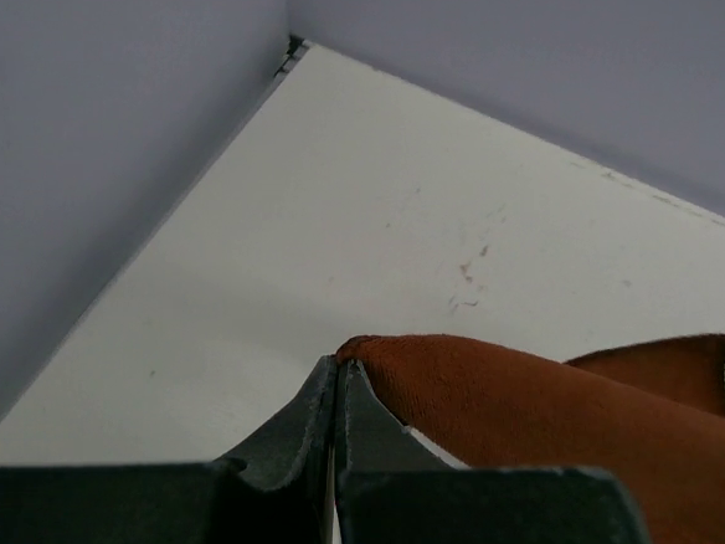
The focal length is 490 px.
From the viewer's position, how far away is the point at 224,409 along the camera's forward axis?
0.410 m

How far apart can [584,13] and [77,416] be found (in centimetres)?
61.0

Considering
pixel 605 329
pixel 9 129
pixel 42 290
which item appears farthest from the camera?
pixel 605 329

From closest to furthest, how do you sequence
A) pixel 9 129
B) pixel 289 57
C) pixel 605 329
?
1. pixel 9 129
2. pixel 605 329
3. pixel 289 57

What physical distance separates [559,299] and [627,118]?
24.1cm

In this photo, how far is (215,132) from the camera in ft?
1.907

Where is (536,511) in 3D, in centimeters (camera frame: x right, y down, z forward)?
(1.2, 1.6, 3.2)

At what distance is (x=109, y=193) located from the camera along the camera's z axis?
0.459 meters

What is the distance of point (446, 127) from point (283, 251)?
26.9 centimetres

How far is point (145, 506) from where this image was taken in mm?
32

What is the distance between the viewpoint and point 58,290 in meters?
0.440

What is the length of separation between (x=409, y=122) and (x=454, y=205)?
13.2 centimetres

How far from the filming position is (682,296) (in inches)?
20.66

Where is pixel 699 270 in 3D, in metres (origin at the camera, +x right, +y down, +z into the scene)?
(0.387, -0.002, 0.545)

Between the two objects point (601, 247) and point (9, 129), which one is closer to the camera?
point (9, 129)

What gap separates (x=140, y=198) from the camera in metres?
0.499

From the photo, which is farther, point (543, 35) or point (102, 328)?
point (543, 35)

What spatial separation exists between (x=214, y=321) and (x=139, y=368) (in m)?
0.074

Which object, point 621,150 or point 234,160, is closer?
point 234,160

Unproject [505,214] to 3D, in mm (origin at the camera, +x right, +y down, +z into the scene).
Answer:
(164, -66, 551)

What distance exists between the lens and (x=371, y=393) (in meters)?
0.111

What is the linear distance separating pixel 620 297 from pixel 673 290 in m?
0.069

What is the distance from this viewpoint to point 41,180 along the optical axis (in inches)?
14.81
